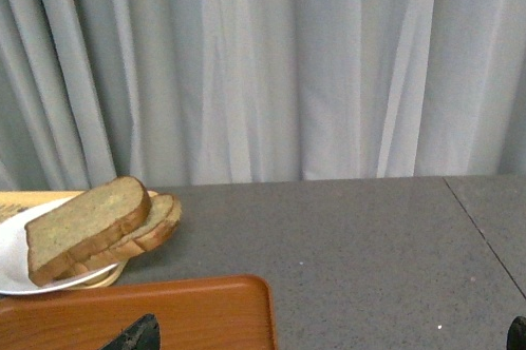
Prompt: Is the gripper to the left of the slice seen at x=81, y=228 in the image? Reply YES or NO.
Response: NO

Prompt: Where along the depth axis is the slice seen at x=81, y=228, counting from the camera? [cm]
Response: 46.2 cm

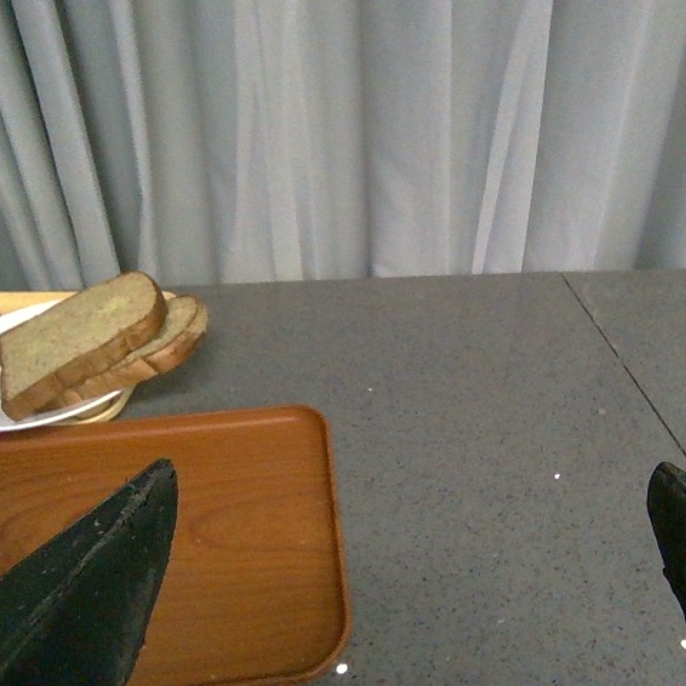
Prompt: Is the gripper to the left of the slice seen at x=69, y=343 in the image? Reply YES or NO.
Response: NO

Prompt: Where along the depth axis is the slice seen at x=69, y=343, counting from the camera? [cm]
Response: 46.4 cm

